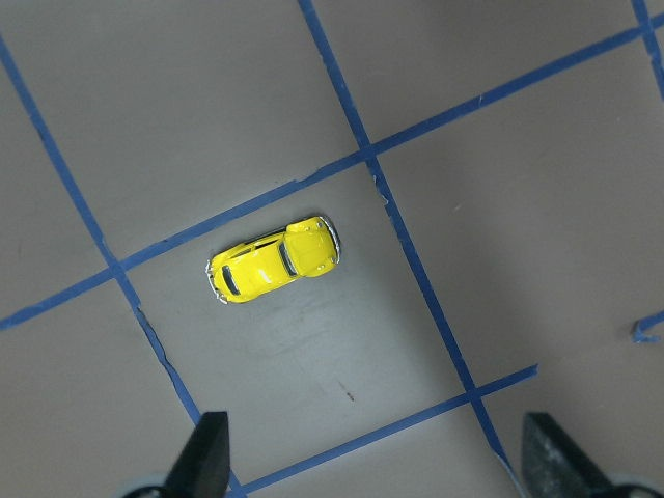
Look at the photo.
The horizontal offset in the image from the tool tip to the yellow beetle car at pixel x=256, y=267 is 7.6 centimetres to the left.
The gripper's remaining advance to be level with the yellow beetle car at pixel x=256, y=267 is 22.5 centimetres.
